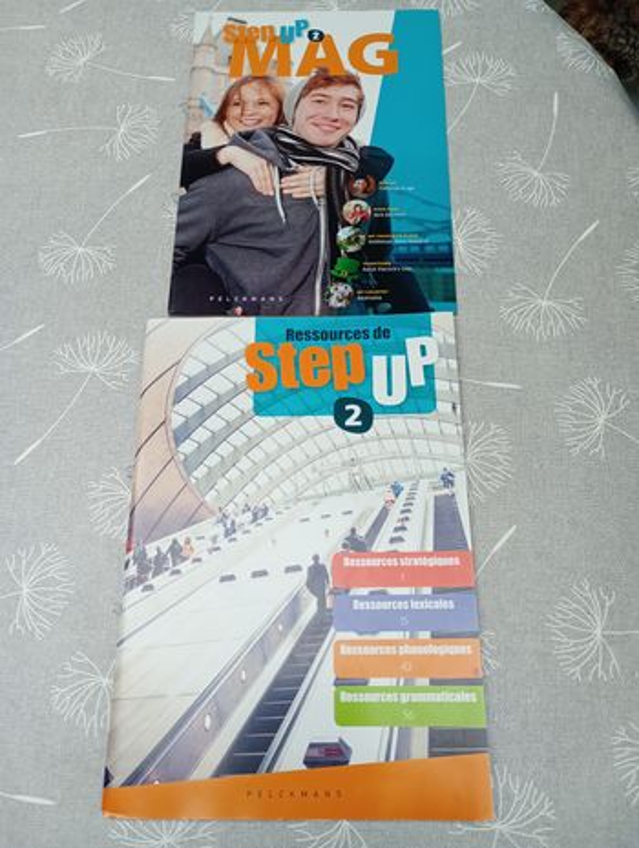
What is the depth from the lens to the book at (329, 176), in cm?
53.4
